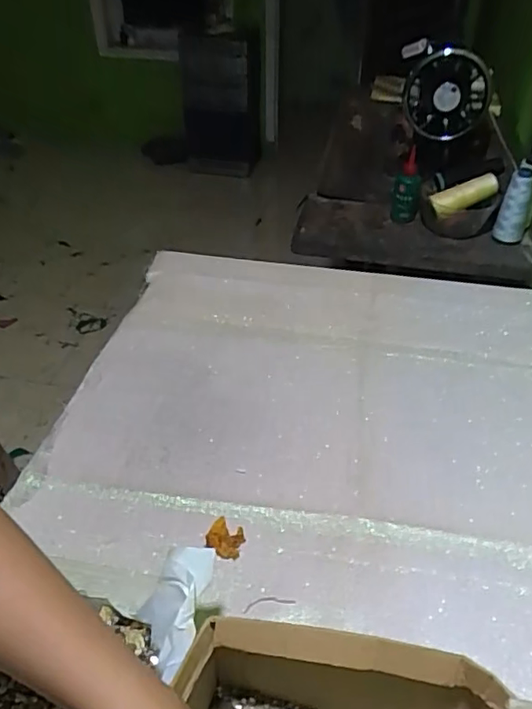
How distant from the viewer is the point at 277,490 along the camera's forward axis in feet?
1.806

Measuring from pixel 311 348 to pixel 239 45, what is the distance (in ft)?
6.487

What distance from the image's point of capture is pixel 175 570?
0.392 meters

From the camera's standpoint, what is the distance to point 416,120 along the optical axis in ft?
3.144

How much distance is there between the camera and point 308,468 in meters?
0.569

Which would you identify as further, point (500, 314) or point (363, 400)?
point (500, 314)

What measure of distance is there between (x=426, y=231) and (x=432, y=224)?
0.036 meters

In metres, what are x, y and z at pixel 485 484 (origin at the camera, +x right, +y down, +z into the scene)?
(0.218, 0.129, 0.550)

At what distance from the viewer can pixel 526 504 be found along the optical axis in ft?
1.737

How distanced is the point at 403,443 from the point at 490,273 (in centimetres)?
40.0

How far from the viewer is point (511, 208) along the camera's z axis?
855 mm

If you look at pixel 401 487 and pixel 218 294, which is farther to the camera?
pixel 218 294

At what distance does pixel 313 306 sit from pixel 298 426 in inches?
8.70

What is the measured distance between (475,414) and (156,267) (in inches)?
19.72

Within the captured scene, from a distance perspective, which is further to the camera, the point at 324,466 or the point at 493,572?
the point at 324,466

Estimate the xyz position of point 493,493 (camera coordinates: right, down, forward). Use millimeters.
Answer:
(223, 136, 540)

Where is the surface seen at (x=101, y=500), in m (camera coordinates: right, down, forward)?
(-0.158, 0.141, 0.546)

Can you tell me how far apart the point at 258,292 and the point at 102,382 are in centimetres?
25.2

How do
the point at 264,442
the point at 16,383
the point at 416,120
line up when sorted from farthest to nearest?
the point at 16,383 > the point at 416,120 > the point at 264,442

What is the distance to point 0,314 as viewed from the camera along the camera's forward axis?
1.996 metres

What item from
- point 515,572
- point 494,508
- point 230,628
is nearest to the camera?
point 230,628

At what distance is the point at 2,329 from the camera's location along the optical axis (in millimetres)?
1929

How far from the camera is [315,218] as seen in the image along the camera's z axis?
964 mm
